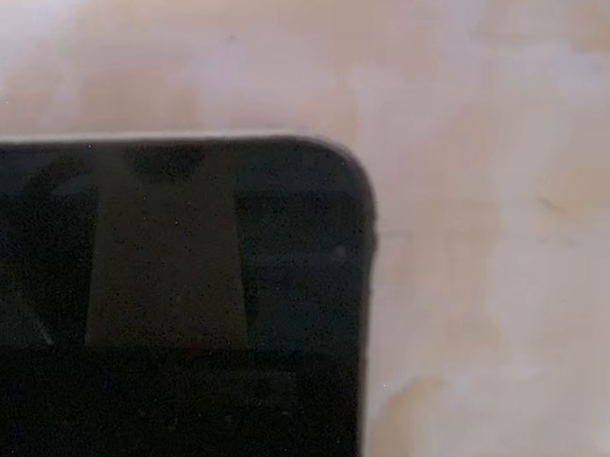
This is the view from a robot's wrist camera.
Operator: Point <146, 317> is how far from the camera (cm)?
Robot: 8.0
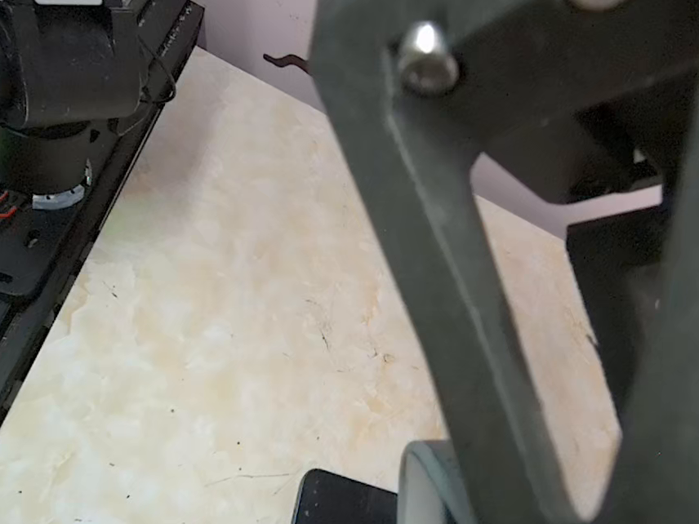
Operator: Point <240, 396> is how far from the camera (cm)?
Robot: 40.9
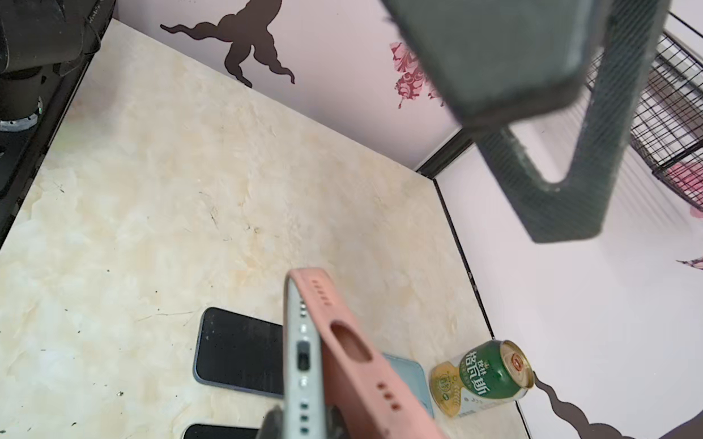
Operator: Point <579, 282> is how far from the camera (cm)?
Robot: 67.5
